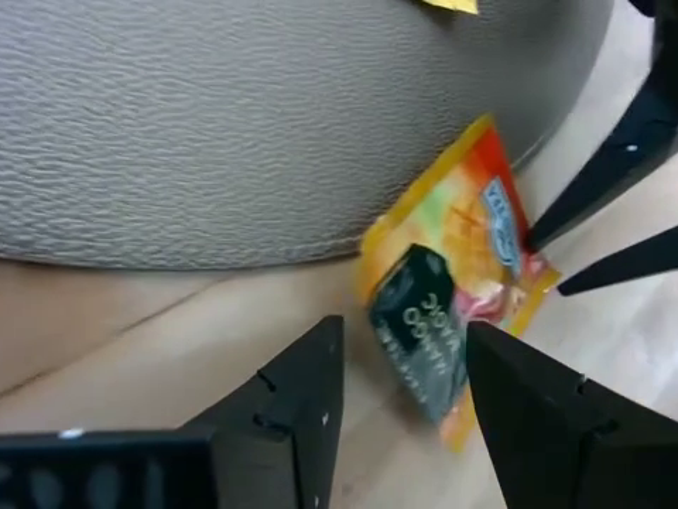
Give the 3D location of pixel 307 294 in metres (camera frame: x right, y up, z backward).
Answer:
(-0.007, -0.009, -0.106)

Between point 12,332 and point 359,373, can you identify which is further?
point 359,373

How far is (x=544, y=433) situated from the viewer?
0.068 meters

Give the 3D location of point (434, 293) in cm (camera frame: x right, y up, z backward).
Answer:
(2.5, -1.0, -12.0)

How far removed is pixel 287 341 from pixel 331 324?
1.1cm

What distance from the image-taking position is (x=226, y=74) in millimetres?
98

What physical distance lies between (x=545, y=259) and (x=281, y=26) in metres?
0.111

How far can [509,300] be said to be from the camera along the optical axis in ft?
0.455

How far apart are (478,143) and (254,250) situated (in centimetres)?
7.4

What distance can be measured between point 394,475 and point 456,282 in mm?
54

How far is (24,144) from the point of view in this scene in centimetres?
8.0

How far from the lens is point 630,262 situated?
0.422 feet

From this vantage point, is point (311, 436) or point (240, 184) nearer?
point (311, 436)

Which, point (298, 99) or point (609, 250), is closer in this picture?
point (298, 99)

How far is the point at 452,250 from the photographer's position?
12.4cm

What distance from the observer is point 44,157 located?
8.1 cm

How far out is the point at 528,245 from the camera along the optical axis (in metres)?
0.145

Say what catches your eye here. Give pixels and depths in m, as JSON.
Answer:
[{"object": "orange mango tea sachet", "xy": [456, 269], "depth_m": 0.125}]
